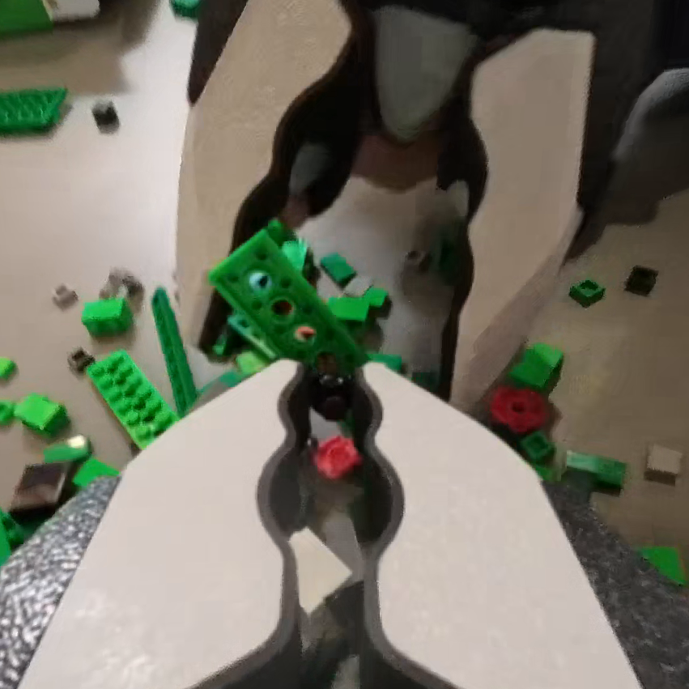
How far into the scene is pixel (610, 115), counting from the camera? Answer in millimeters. 156 mm.
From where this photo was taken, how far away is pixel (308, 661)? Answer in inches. 6.3 in.
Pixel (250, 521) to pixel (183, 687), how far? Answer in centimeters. 2.5 cm.
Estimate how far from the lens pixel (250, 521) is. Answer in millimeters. 85 mm.
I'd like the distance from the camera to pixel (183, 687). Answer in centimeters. 6.2 cm.
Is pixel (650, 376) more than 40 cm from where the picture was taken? No.
